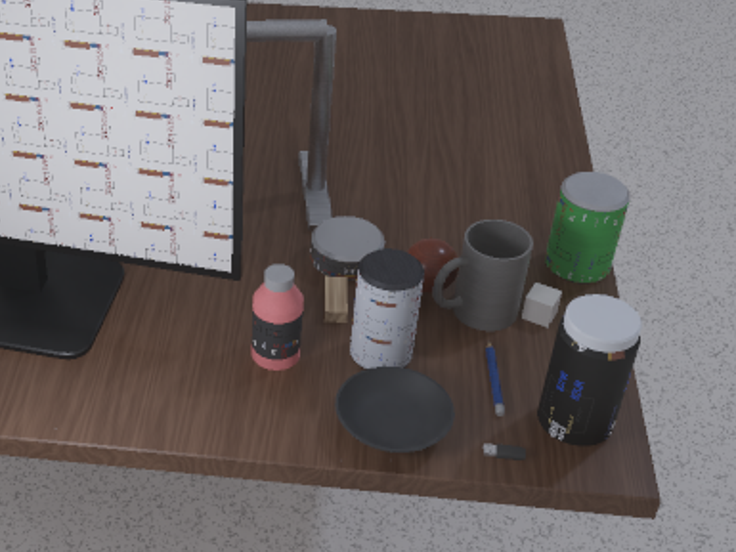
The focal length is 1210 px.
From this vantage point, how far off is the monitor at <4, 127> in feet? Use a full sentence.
The monitor at <4, 127> has a depth from the camera of 3.9 ft.
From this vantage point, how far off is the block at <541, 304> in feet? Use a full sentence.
The block at <541, 304> has a depth from the camera of 4.4 ft.
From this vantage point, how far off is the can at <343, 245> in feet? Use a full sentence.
The can at <343, 245> has a depth from the camera of 4.6 ft.
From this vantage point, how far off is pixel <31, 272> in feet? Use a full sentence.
Pixel <31, 272> has a depth from the camera of 4.3 ft.
